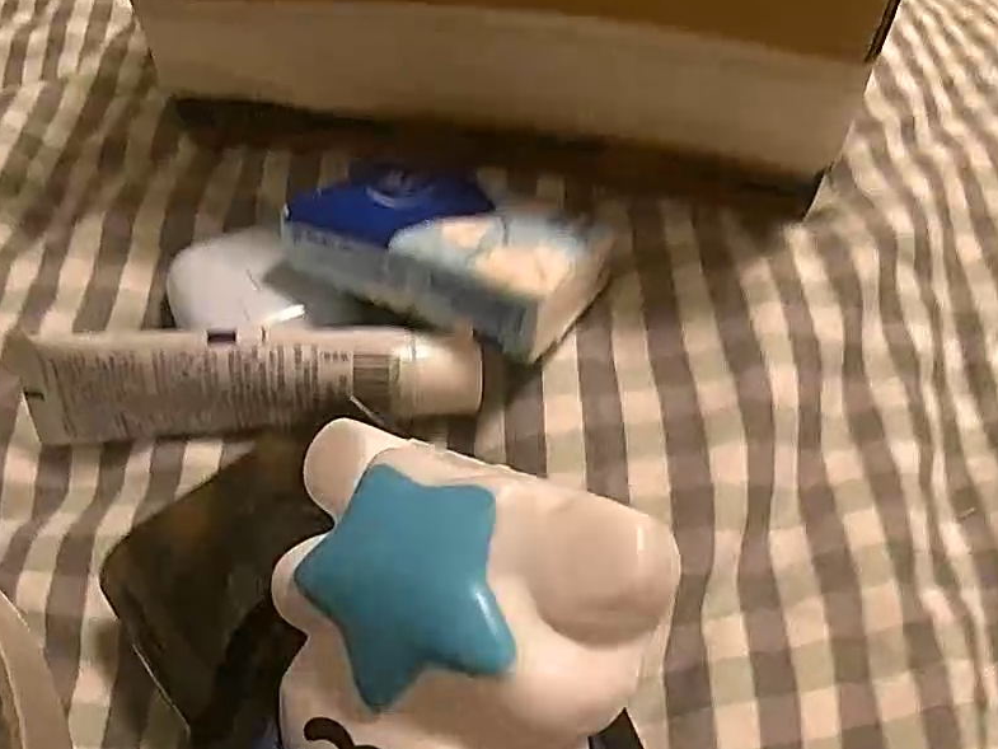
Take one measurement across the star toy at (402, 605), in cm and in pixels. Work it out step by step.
Actual span ≈ 2.5 cm
Edges: (382, 463), (414, 685)
Apparent span = sqrt((414 - 382)^2 + (685 - 463)^2) = 224 px
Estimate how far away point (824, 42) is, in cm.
15.4
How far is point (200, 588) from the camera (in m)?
0.14
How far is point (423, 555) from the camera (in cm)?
8.2
